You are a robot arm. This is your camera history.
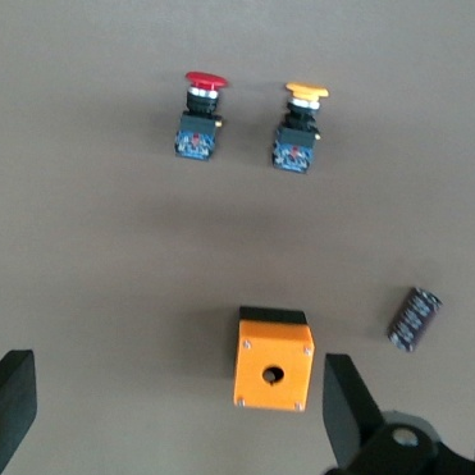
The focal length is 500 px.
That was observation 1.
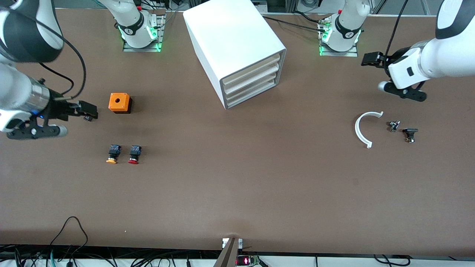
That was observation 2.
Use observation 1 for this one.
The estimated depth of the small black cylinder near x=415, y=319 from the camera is 0.509 m.
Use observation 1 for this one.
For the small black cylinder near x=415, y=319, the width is 0.032 m.
